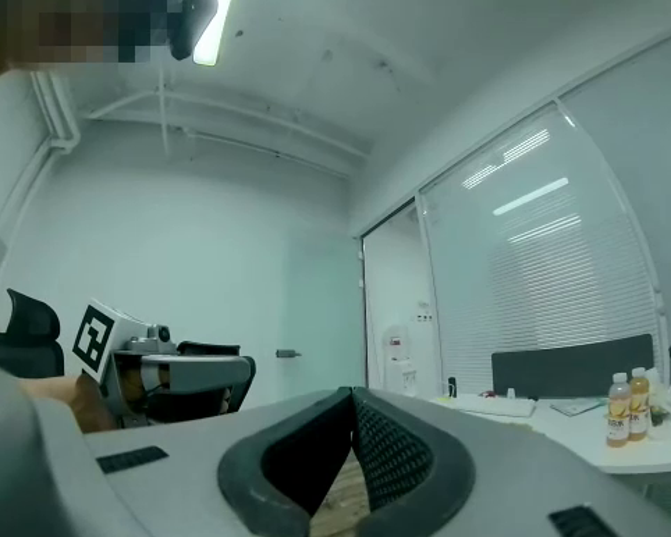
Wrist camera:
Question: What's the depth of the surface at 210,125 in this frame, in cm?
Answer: Looks like 200.6 centimeters.

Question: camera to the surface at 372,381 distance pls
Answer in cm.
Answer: I'd say 212.7 centimeters.

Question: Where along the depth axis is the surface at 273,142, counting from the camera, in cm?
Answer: 241.5 centimeters from the camera.

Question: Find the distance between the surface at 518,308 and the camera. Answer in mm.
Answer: About 875 millimeters.

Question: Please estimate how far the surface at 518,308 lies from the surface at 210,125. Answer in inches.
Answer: Roughly 127.3 inches.

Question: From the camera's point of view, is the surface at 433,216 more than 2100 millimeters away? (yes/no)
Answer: no

